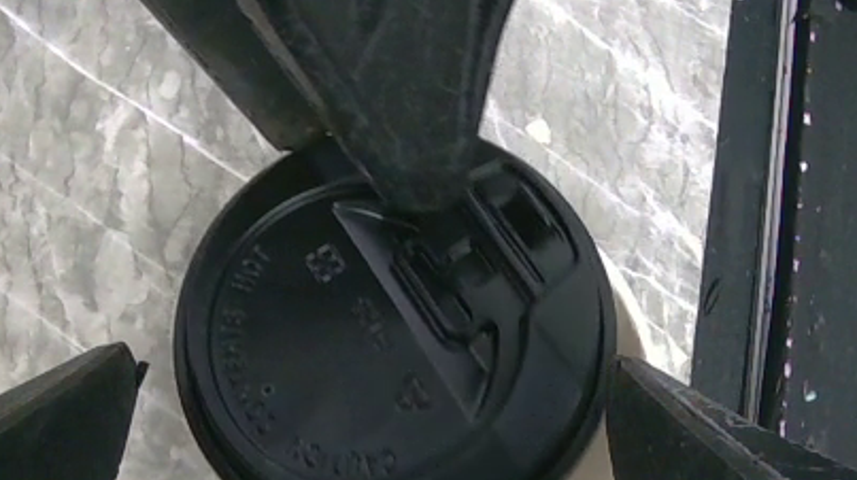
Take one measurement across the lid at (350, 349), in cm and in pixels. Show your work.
Actual size: about 8.3 cm
Endpoints: (175, 347), (611, 353)
Apparent size = sqrt((611 - 175)^2 + (353 - 347)^2) = 436 px
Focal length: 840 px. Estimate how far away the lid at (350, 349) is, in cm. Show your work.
Depth = focal length * actual size / apparent size = 840 * 8.3 / 436 = 16.0 cm
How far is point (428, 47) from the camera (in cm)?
12.3
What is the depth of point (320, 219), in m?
0.162
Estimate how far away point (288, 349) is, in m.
0.156
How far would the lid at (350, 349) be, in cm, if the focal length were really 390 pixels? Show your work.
Depth = focal length * actual size / apparent size = 390 * 8.3 / 436 = 7.4 cm
